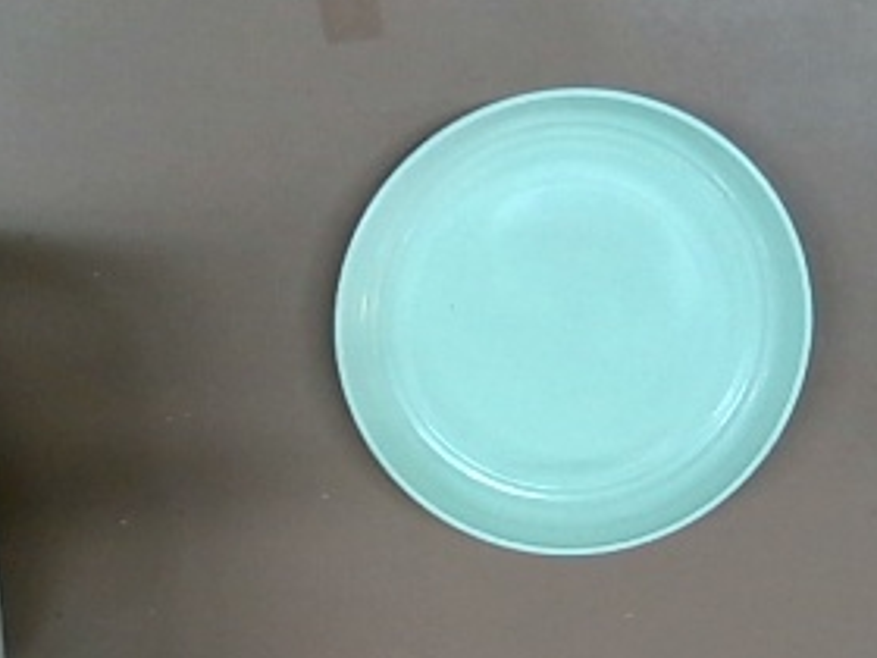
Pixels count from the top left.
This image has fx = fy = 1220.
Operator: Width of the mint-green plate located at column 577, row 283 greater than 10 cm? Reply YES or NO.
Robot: YES.
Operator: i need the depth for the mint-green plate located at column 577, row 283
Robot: 51.8 cm.
